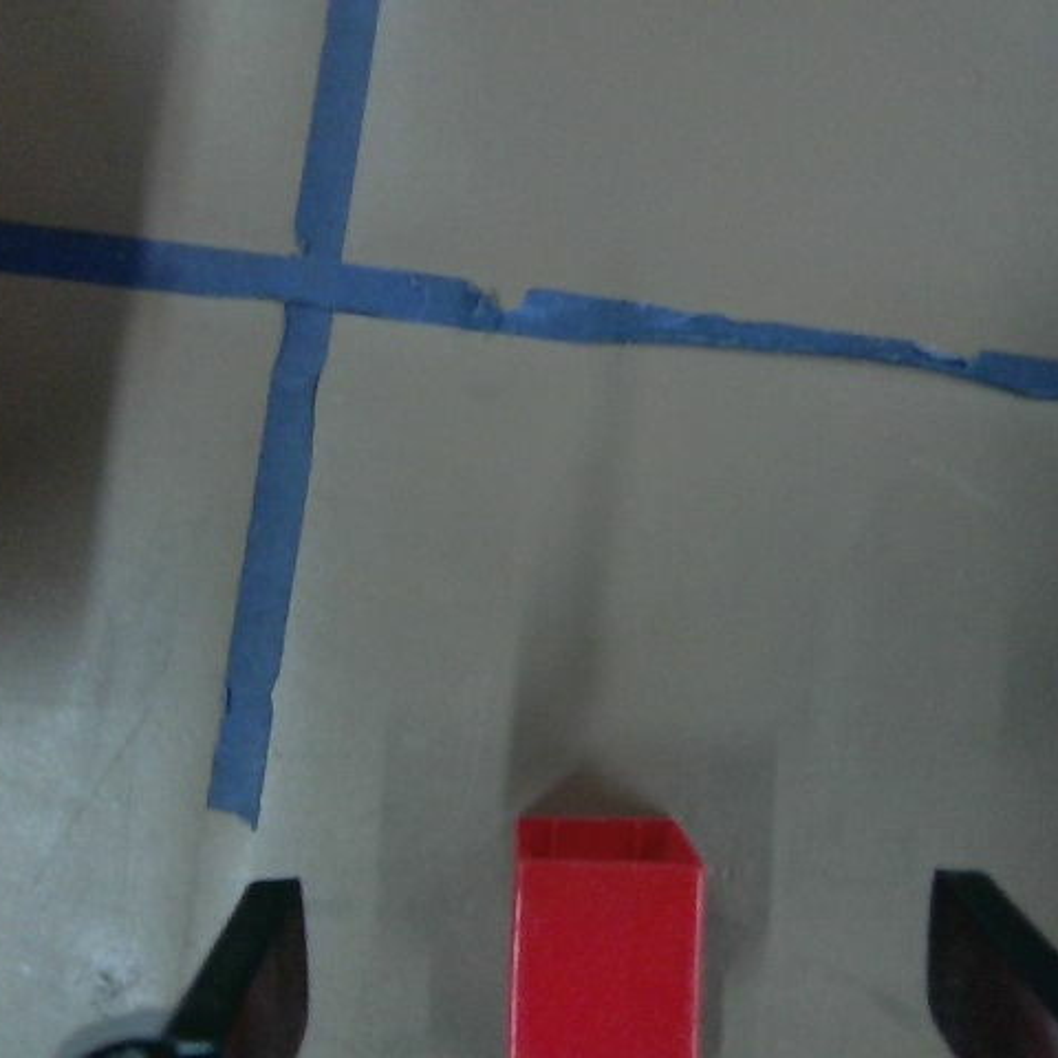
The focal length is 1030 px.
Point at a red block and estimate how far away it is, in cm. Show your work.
Location: (607, 935)
Opposite edges: (514, 937), (702, 937)
Size in the image = 702 - 514 = 188 px
Real size ≈ 3.0 cm
Depth = focal length × real size / size in the image = 1030 × 3.0 / 188 = 16.4 cm
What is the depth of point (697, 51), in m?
0.204
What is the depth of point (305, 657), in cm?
19.9
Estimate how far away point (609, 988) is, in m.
0.165
